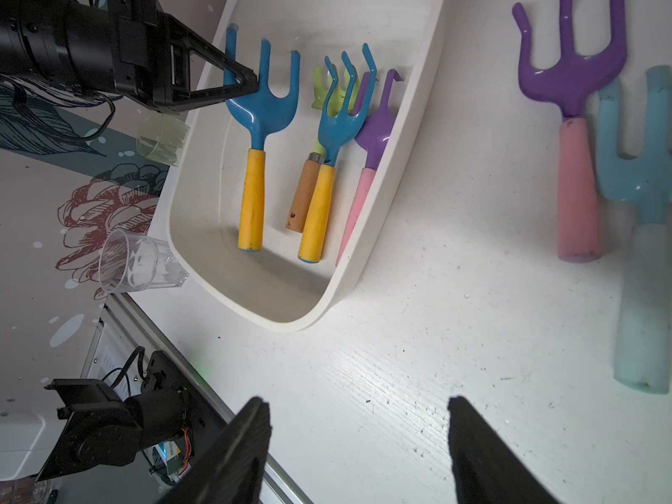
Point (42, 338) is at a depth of 0.516 metres.
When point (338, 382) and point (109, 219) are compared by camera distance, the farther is point (109, 219).
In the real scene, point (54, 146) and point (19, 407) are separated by 0.372 metres, point to point.
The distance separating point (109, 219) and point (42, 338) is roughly 0.216 metres.
